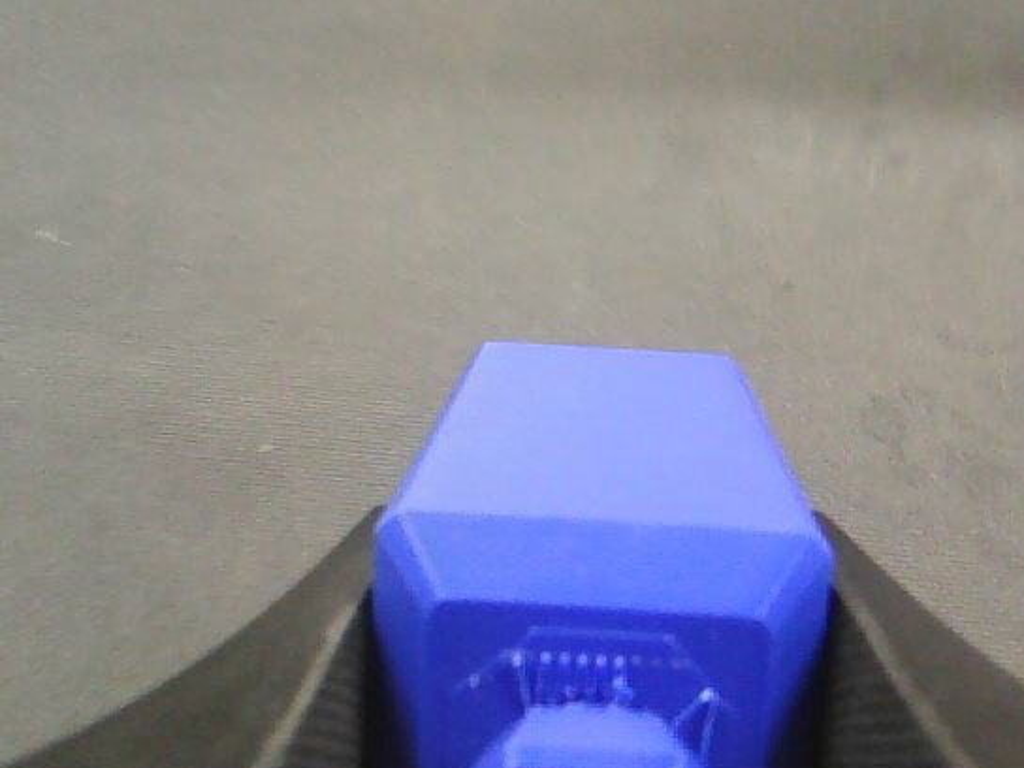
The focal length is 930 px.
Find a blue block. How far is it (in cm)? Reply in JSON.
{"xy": [599, 590], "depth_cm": 8.5}
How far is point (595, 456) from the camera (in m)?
0.11
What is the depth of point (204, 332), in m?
0.44
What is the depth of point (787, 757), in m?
0.09
